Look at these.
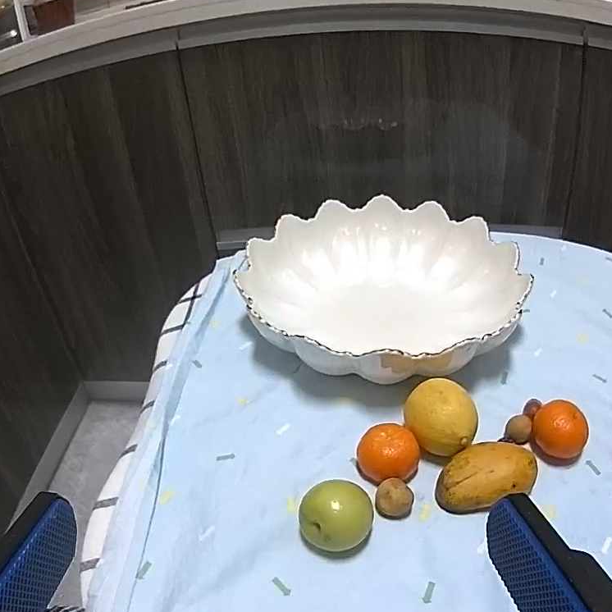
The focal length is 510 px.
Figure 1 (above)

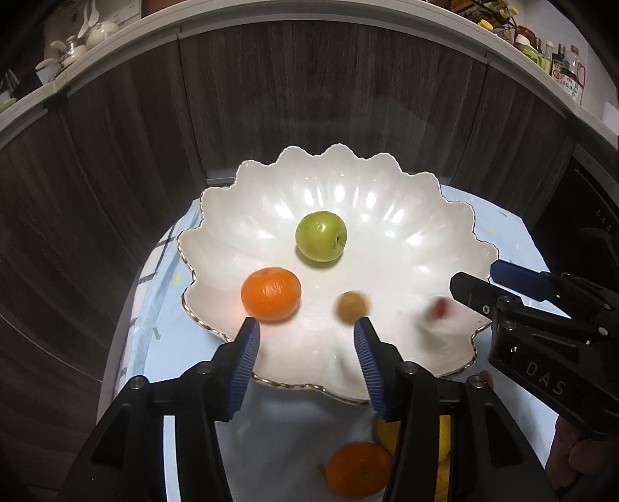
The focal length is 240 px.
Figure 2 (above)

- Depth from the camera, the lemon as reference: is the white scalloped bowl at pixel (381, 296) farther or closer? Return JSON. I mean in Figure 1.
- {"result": "farther"}
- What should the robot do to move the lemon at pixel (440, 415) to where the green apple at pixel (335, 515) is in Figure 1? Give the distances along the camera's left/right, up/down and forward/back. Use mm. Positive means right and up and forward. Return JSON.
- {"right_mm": -80, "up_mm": -57, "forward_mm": -45}
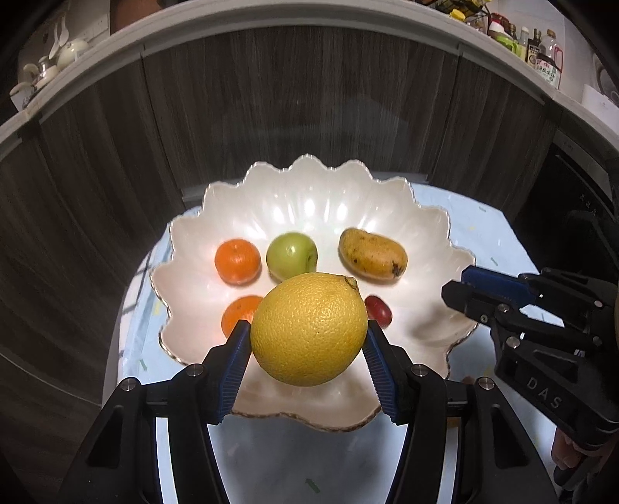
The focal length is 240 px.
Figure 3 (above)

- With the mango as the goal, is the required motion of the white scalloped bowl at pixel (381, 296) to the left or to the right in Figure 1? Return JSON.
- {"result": "right"}
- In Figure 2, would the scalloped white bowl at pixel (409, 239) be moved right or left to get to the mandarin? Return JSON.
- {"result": "left"}
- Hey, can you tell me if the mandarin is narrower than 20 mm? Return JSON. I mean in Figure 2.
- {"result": false}
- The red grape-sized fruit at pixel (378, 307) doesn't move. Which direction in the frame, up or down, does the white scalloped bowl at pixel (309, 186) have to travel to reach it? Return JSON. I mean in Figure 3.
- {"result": "down"}
